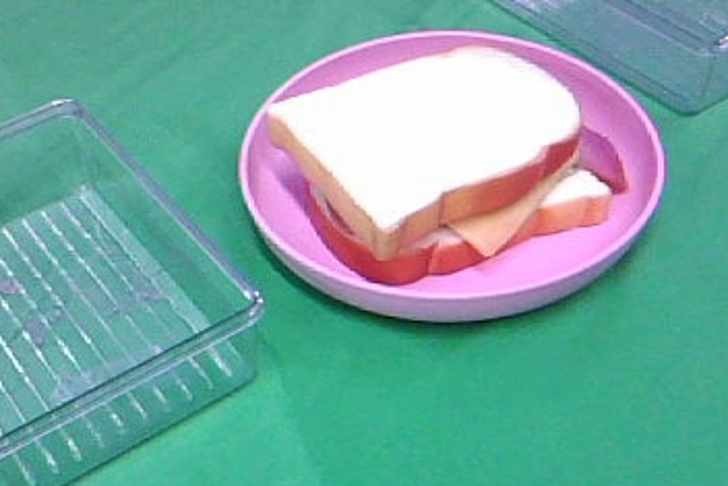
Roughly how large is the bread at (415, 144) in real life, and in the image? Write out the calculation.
True span: about 13.6 cm
Edges: (314, 189), (558, 81)
Span in pixels = sqrt((558 - 314)^2 + (189 - 81)^2) = 267 px
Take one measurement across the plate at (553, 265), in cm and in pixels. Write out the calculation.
True span: about 20.9 cm
Edges: (240, 175), (664, 175)
Span in pixels = 664 - 240 = 424 px
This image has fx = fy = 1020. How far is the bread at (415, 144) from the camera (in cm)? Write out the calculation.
Distance = focal length * true span / span in pixels = 1020 * 13.6 / 267 = 52.0 cm
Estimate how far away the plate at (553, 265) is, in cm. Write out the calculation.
Distance = focal length * true span / span in pixels = 1020 * 20.9 / 424 = 50.3 cm
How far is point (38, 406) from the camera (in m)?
0.463
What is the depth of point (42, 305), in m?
0.505
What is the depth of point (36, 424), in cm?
39.4
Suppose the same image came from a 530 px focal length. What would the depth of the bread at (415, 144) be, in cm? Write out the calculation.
Distance = focal length * true span / span in pixels = 530 * 13.6 / 267 = 27.0 cm
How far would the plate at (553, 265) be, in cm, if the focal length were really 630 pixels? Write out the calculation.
Distance = focal length * true span / span in pixels = 630 * 20.9 / 424 = 31.1 cm
